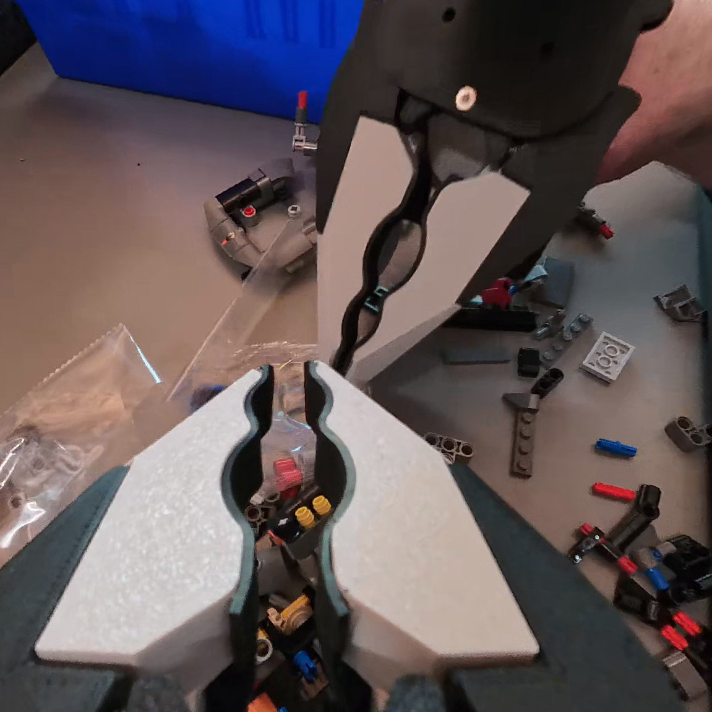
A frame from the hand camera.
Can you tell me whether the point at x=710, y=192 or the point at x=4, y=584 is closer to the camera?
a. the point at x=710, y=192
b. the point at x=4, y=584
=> b.
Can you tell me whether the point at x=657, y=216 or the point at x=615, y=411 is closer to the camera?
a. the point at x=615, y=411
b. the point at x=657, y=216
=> a.
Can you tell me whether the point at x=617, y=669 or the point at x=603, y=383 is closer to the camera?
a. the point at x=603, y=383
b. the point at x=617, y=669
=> b.
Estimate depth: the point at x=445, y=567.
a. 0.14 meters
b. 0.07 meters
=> b.
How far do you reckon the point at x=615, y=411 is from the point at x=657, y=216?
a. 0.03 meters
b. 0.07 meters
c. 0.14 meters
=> c.
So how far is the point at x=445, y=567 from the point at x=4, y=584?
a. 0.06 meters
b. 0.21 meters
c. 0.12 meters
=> a.
